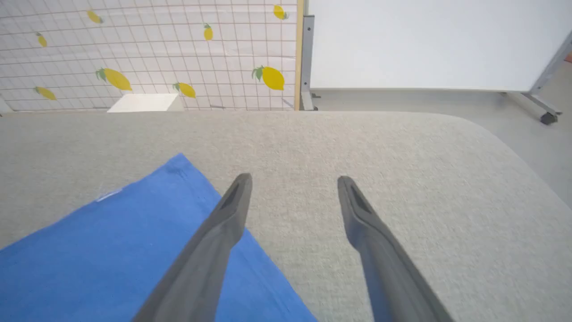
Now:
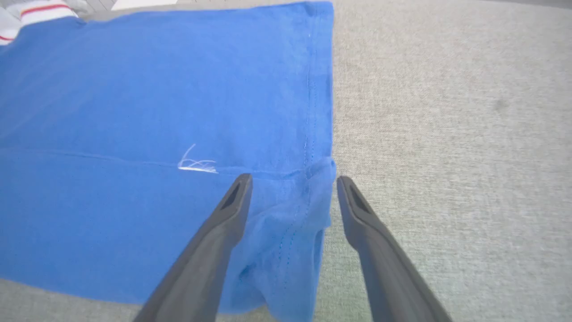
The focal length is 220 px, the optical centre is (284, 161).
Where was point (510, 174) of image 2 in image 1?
[387, 206]
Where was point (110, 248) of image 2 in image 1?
[126, 267]
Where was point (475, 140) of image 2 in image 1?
[366, 189]
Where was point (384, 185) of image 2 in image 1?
[314, 216]
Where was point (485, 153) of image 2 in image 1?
[372, 195]
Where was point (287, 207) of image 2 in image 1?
[253, 230]
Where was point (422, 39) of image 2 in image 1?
[336, 135]
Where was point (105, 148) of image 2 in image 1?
[128, 201]
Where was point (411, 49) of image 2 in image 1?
[329, 141]
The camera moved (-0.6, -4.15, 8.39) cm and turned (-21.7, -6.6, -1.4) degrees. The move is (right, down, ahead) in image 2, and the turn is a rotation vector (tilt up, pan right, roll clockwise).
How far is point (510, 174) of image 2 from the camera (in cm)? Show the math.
Same point in image 1: (387, 206)
Lens distortion: too large to triangulate
Estimated depth ≈ 12.5 cm
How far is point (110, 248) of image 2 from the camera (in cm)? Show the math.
Same point in image 1: (126, 267)
Lens distortion: small
Without the rotation = (126, 267) rotated by (21.7, 6.6, 1.4) degrees = (172, 170)
Disparity in y = 170 - 248 = -78 px
Pixels from centre = 170 - 161 = 9 px
Depth = (focal length * move down - pixels from centre * move ahead) / disparity = (220 * (-4.15) - 9 * 8.39) / (-78) = (-913 - 75.51) / (-78) = -988.51 / (-78) = 12.7 cm
